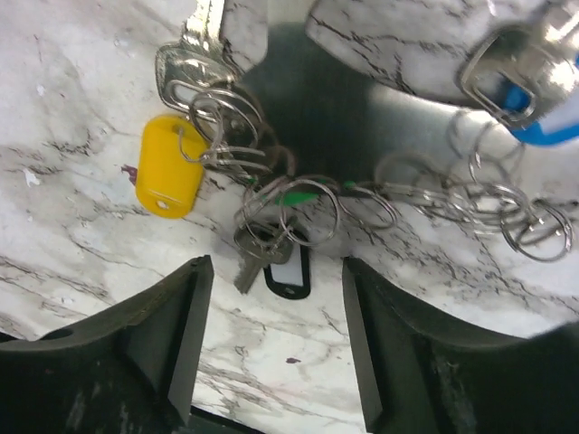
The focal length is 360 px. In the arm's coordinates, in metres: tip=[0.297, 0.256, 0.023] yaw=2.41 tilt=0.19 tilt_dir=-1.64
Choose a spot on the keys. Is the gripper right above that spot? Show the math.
Keys: pixel (256, 246)
Where the gripper would land: (279, 260)
Gap right in the picture ≈ -0.009 m
Gap up in the picture ≈ 0.007 m
Picture right, in the arm's axes = (cos(yaw), sin(yaw)) = (cos(2.41), sin(2.41)) = (-0.744, 0.668)
Picture up, in the arm's axes = (-sin(yaw), cos(yaw)) = (-0.668, -0.744)
Move = gap right * picture right + gap up * picture up = -0.009 * (-0.744, 0.668) + 0.007 * (-0.668, -0.744) = (0.002, -0.011) m
Goal = tip + move = (0.297, 0.256) + (0.002, -0.011) = (0.299, 0.245) m
Distance to move = sqrt(0.002^2 + (-0.011)^2) = 0.011 m
Lined up (within 0.02 m)? 0.011 < 0.02, so yes
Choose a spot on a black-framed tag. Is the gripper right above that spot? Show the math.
Black-framed tag: pixel (288, 276)
Where the gripper would land: (279, 260)
Gap right in the picture ≈ 0.003 m
Gap up in the picture ≈ -0.015 m
Picture right, in the arm's axes = (cos(yaw), sin(yaw)) = (cos(2.41), sin(2.41)) = (-0.744, 0.668)
Picture up, in the arm's axes = (-sin(yaw), cos(yaw)) = (-0.668, -0.744)
Move = gap right * picture right + gap up * picture up = 0.003 * (-0.744, 0.668) + (-0.015) * (-0.668, -0.744) = (0.008, 0.013) m
Goal = tip + move = (0.297, 0.256) + (0.008, 0.013) = (0.305, 0.269) m
Distance to move = sqrt(0.008^2 + 0.013^2) = 0.015 m
Lined up (within 0.02 m)? 0.015 < 0.02, so yes
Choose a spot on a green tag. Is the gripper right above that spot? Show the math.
Green tag: pixel (291, 197)
Where the gripper would land: (279, 260)
Gap right in the picture ≈ 0.006 m
Gap up in the picture ≈ 0.034 m
Picture right, in the arm's axes = (cos(yaw), sin(yaw)) = (cos(2.41), sin(2.41)) = (-0.744, 0.668)
Picture up, in the arm's axes = (-sin(yaw), cos(yaw)) = (-0.668, -0.744)
Move = gap right * picture right + gap up * picture up = 0.006 * (-0.744, 0.668) + 0.034 * (-0.668, -0.744) = (-0.027, -0.021) m
Goal = tip + move = (0.297, 0.256) + (-0.027, -0.021) = (0.270, 0.235) m
Distance to move = sqrt((-0.027)^2 + (-0.021)^2) = 0.034 m
Lined up (within 0.02 m)? 0.034 >= 0.02, so no
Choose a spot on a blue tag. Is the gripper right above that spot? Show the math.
Blue tag: pixel (543, 127)
Where the gripper would land: (279, 260)
Gap right in the picture ≈ 0.078 m
Gap up in the picture ≈ 0.066 m
Picture right, in the arm's axes = (cos(yaw), sin(yaw)) = (cos(2.41), sin(2.41)) = (-0.744, 0.668)
Picture up, in the arm's axes = (-sin(yaw), cos(yaw)) = (-0.668, -0.744)
Move = gap right * picture right + gap up * picture up = 0.078 * (-0.744, 0.668) + 0.066 * (-0.668, -0.744) = (-0.102, 0.003) m
Goal = tip + move = (0.297, 0.256) + (-0.102, 0.003) = (0.195, 0.259) m
Distance to move = sqrt((-0.102)^2 + 0.003^2) = 0.102 m
Lined up (within 0.02 m)? 0.102 >= 0.02, so no
